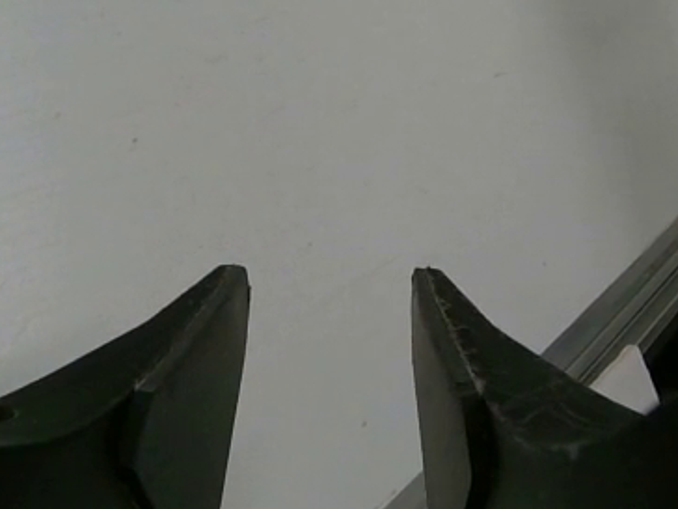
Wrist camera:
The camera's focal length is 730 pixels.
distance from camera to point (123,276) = 26.6 centimeters.
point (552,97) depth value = 47.3 centimeters.
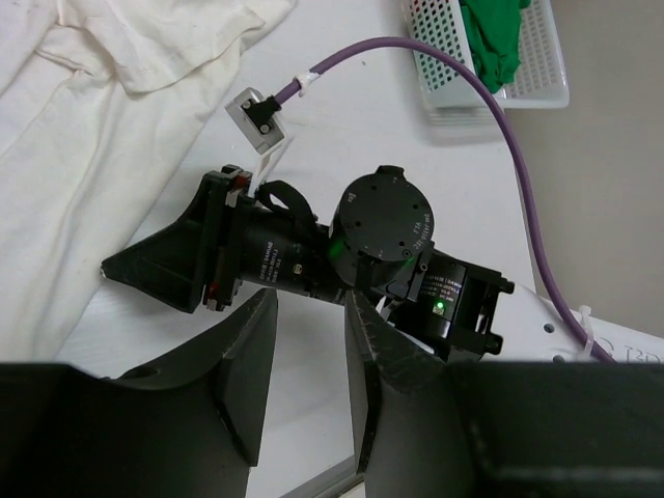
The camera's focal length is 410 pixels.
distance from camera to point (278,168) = 43.8 centimeters.
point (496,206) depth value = 72.2 centimeters.
